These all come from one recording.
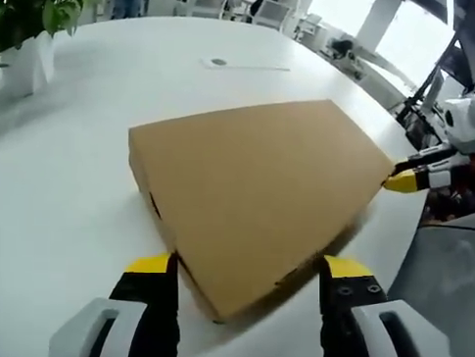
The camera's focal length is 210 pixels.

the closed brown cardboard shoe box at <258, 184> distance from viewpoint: 15.0 cm
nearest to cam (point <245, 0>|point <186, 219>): point <186, 219>
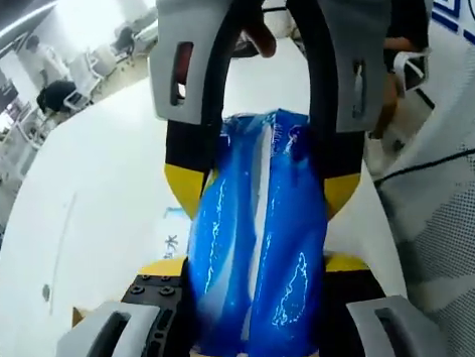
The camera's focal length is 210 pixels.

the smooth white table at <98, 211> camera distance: 33.3 cm
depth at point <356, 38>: 5.6 cm
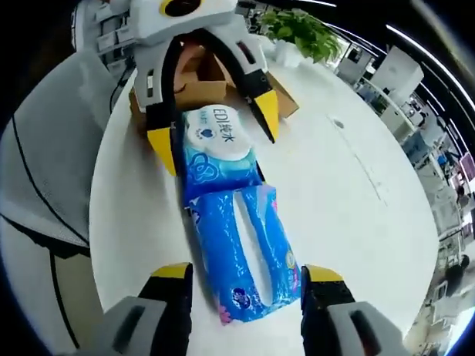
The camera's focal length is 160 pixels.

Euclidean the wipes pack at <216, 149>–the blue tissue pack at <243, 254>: 10.7 cm
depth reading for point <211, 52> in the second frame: 6.7 cm
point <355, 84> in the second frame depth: 6.8 cm
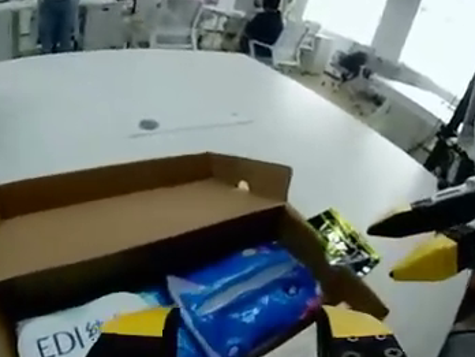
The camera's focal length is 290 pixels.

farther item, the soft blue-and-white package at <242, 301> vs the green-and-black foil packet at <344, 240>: the green-and-black foil packet
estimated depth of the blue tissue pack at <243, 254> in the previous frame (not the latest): 12.7 cm
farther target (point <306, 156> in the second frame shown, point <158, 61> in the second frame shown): point <306, 156> in the second frame shown
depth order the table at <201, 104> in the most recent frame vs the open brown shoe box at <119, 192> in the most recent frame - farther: the table
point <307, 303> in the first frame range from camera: 19.0 cm
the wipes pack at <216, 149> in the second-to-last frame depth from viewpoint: 16.8 cm
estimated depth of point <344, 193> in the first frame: 17.3 cm
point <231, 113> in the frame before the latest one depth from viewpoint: 21.7 cm
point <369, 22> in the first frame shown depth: 313.1 cm
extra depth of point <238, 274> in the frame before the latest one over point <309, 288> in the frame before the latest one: 5.2 cm
